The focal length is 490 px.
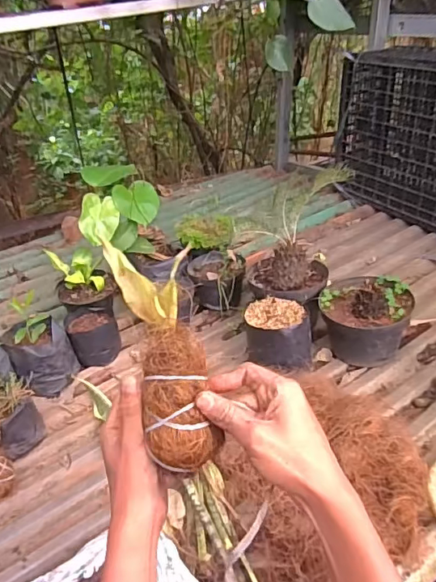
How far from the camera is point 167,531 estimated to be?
846 mm

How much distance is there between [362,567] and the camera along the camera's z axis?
34.9 cm

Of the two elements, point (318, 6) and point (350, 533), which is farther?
point (318, 6)

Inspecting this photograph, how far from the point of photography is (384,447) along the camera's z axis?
879mm

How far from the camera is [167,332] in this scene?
0.410 m

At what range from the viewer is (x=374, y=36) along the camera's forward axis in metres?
1.879

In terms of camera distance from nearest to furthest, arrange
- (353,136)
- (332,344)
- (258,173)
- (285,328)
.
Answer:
(285,328)
(332,344)
(353,136)
(258,173)

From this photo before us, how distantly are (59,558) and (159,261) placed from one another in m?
0.850

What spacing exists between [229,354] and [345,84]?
120.5cm

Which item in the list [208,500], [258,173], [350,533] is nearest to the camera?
[350,533]

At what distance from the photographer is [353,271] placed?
1.563 meters

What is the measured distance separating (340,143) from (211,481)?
60.06 inches

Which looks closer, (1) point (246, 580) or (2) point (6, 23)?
(1) point (246, 580)

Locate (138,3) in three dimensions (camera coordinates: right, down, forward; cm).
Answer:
(-21.1, -75.8, 128.3)

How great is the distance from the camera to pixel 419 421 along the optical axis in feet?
3.451

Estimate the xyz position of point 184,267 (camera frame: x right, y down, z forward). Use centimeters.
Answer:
(-10.3, -6.9, 144.8)

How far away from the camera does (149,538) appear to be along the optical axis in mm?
404

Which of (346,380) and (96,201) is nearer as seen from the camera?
(346,380)

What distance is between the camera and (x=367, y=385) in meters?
1.130

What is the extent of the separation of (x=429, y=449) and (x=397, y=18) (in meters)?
1.592

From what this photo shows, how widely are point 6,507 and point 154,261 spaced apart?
78.0 centimetres

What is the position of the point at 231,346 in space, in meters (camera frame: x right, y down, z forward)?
(0.035, 0.150, 1.302)

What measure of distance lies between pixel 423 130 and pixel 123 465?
165.6 cm
